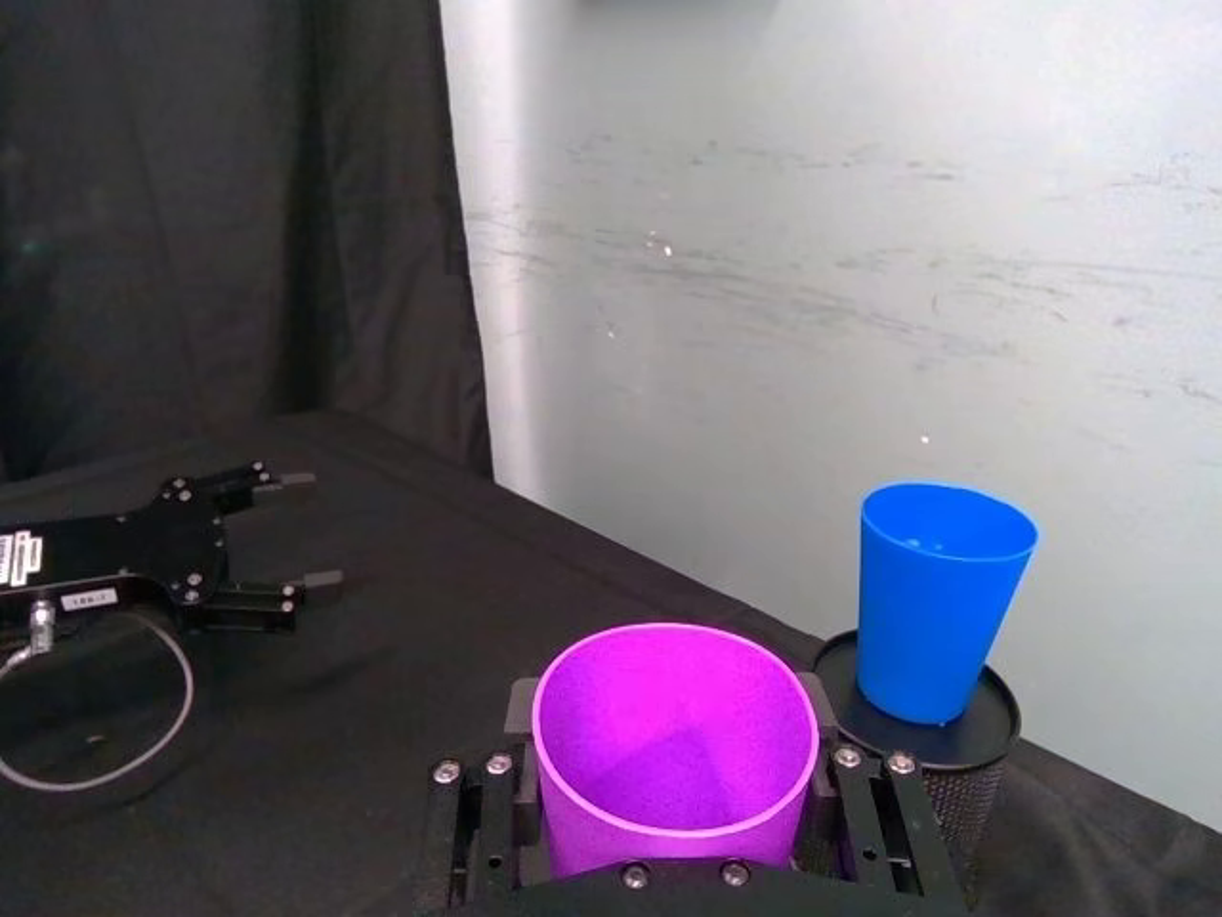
(1) What's the depth to the purple cup at pixel (676, 734)?
Solution: 166 millimeters
(2) Whats the length of the blue cup at pixel (923, 591)
Solution: 96 millimeters
(3) What's the camera's distance to the blue cup at pixel (923, 591)?
Solution: 269 millimeters
